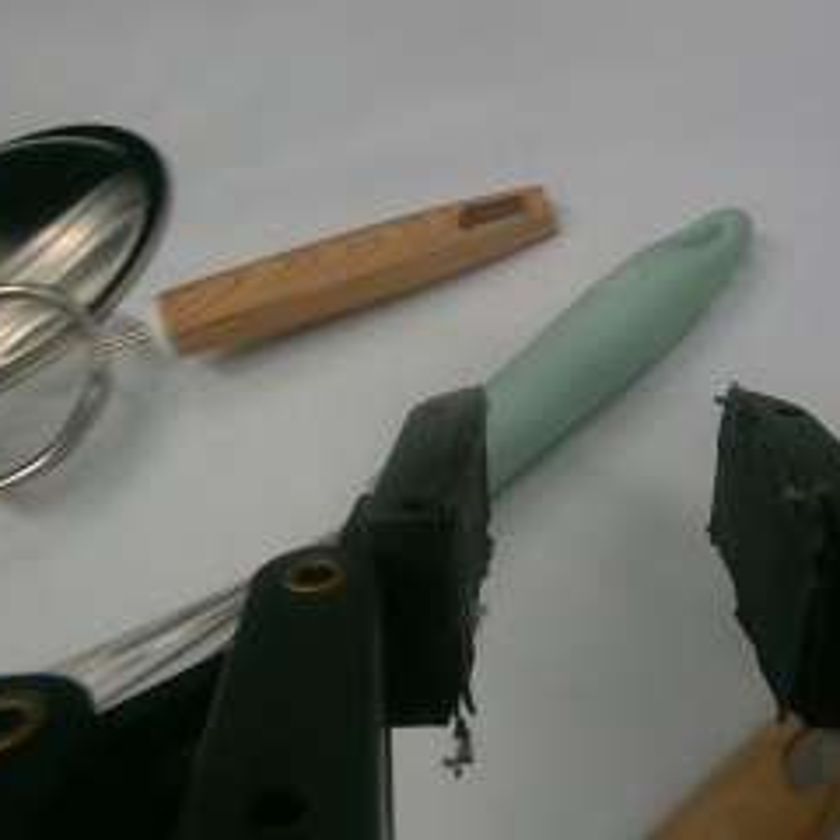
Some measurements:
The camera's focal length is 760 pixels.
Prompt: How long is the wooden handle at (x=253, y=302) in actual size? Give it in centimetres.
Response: 11.8 cm

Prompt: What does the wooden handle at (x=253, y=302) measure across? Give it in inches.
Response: 0.8 in

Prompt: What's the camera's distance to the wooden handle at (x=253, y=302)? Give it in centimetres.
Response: 21.7 cm

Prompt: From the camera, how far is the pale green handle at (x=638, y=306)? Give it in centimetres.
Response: 19.4 cm

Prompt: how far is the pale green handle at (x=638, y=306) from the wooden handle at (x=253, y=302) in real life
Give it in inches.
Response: 4.3 in

